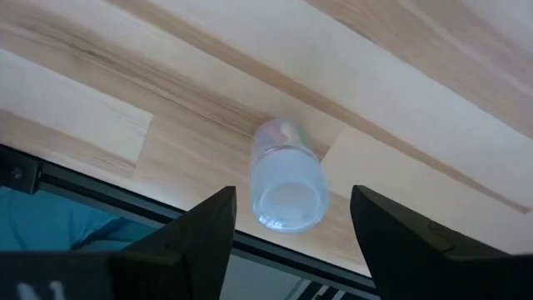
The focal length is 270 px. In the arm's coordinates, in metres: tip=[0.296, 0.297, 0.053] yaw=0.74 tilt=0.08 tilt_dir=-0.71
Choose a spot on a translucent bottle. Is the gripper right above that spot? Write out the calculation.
Translucent bottle: at (288, 187)
Spot straight below the gripper: (294, 190)
Offset right in the picture ≈ -0.003 m
Offset up in the picture ≈ 0.001 m
Picture right, in the arm's axes = (cos(yaw), sin(yaw)) = (cos(0.74), sin(0.74)) = (0.738, 0.674)
Picture up, in the arm's axes = (-sin(yaw), cos(yaw)) = (-0.674, 0.738)
Move = offset right · picture right + offset up · picture up = -0.003 · (0.738, 0.674) + 0.001 · (-0.674, 0.738) = (-0.003, -0.001) m
Goal = tip + move = (0.296, 0.297) + (-0.003, -0.001) = (0.293, 0.296) m
Length of the move = √((-0.003)² + (-0.001)²) = 0.003 m
Lined up (within 0.02 m)? 0.003 < 0.02, so yes
